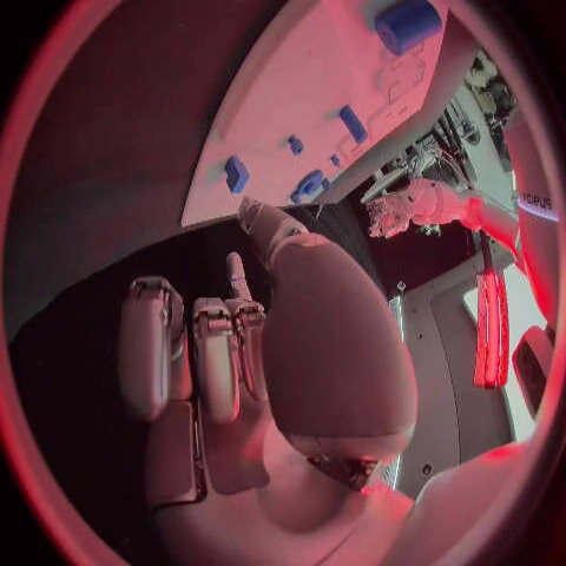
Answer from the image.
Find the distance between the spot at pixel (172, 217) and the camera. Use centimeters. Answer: 15.8
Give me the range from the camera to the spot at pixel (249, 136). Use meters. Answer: 0.110
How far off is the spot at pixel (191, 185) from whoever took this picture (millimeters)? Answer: 136
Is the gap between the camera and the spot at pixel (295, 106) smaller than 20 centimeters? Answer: yes
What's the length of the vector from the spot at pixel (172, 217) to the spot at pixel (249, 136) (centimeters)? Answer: 11.8
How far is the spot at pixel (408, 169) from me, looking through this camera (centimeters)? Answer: 110.0
